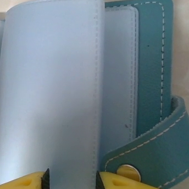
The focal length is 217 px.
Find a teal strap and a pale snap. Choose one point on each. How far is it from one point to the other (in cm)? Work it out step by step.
Teal strap: pixel (170, 148), depth ≈ 8.3 cm
Pale snap: pixel (129, 171), depth ≈ 8.7 cm
Difference across the image ≈ 1.8 cm
Depth difference = 8.7 - 8.3 = 0.4 cm
Distance = √(difference across the image² + depth difference²) = √(1.8² + 0.4²) = 1.8 cm
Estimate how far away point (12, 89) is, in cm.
10.3
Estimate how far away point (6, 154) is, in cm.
10.5
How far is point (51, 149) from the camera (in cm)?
9.7
